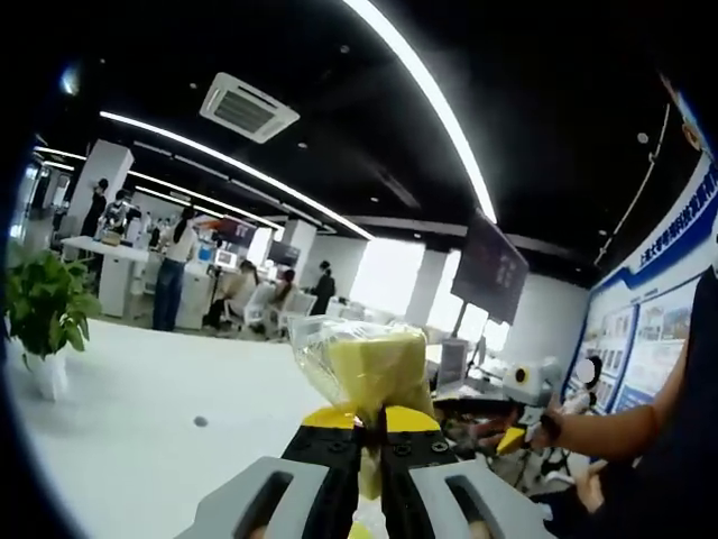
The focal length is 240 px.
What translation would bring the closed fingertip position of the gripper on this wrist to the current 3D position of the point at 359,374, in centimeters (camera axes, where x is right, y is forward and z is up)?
(-0.3, -2.0, 1.3)

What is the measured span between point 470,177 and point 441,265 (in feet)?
9.746

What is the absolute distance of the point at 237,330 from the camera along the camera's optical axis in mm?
2618

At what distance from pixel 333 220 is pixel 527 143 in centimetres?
471.8

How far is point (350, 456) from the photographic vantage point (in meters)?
0.067

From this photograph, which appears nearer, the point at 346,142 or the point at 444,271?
the point at 346,142

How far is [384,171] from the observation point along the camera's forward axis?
2901mm

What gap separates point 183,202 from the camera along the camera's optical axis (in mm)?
4561

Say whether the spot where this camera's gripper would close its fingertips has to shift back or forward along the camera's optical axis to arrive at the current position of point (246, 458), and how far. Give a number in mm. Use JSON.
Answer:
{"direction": "forward", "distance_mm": 243}

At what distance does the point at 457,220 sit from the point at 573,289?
252.8cm

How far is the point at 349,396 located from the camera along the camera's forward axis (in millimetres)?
104

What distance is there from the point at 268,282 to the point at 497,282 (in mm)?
2668

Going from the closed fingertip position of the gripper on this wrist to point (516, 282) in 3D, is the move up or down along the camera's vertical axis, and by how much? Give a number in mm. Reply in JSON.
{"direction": "up", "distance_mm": 98}

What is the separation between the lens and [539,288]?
11.413 ft

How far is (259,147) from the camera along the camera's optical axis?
8.946 ft

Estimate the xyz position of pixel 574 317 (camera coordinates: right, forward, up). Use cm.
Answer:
(355.0, 300.1, -43.9)

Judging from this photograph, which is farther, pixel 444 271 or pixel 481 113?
pixel 444 271

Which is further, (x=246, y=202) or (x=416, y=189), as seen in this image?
(x=246, y=202)

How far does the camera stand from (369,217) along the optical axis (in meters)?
4.706

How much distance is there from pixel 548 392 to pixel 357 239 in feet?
18.804

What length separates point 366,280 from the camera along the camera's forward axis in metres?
5.509

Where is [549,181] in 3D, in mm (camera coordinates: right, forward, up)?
(1868, 1775, 1167)

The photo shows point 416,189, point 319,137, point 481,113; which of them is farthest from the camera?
point 416,189

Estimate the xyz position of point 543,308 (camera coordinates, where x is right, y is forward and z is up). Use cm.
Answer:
(301.1, 336.9, -28.3)

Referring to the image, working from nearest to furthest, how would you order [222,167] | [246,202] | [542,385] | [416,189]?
[542,385] < [416,189] < [222,167] < [246,202]

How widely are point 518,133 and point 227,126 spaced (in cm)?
287.3

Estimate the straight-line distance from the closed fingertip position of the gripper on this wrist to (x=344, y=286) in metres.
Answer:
5.540
